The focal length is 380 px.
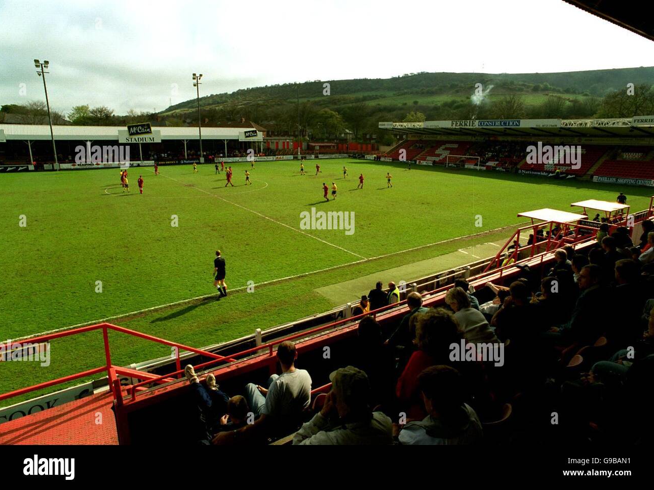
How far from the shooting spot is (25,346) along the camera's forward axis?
8.49 m

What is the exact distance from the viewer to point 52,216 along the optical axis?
918 inches

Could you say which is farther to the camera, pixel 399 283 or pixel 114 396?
pixel 399 283

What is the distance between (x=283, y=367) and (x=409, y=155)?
66.9 m

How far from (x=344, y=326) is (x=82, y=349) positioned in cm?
683

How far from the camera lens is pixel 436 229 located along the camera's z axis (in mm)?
21089

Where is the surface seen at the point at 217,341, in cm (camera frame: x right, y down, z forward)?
(-281, 247, 981)

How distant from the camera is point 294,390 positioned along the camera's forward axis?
4.02 metres

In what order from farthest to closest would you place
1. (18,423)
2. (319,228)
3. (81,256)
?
1. (319,228)
2. (81,256)
3. (18,423)

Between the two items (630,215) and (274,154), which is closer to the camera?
(630,215)

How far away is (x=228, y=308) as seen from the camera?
11729 mm

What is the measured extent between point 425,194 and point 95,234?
24.0 metres

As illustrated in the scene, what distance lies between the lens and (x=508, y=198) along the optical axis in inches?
1221

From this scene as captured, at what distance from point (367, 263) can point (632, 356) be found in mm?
11498

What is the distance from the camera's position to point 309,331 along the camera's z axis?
684 centimetres

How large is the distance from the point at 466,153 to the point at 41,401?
62.1m

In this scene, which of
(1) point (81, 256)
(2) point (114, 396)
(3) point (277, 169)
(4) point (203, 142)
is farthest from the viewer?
(4) point (203, 142)

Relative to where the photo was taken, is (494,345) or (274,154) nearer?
(494,345)

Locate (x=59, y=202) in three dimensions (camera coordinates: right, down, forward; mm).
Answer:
(-19328, -3056, 27767)

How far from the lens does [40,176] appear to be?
43591 mm

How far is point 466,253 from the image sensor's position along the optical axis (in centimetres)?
1698

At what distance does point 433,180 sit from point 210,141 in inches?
1845

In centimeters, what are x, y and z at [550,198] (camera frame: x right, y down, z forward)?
(1786, -369, 3059)
